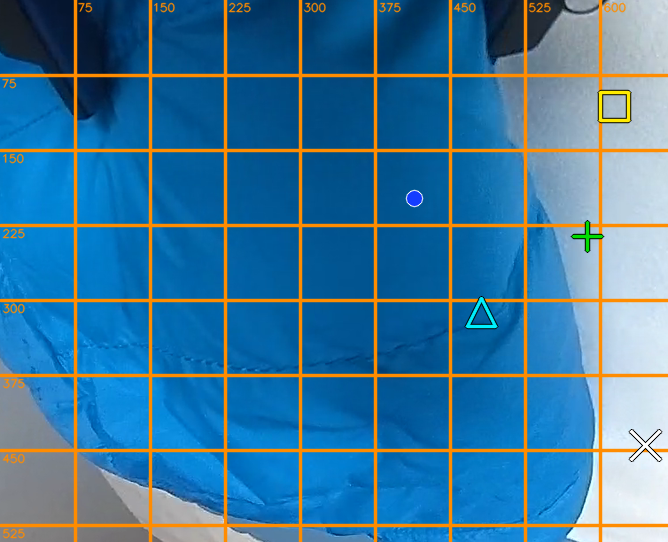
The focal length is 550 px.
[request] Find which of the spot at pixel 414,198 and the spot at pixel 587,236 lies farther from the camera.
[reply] The spot at pixel 587,236
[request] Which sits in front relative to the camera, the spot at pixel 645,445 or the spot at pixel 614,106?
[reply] The spot at pixel 614,106
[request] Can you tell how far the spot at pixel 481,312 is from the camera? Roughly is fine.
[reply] 11 cm
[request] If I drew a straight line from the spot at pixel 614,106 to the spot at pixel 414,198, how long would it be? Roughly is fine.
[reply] 6 cm
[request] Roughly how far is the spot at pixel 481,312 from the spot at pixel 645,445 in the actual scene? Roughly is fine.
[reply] 11 cm
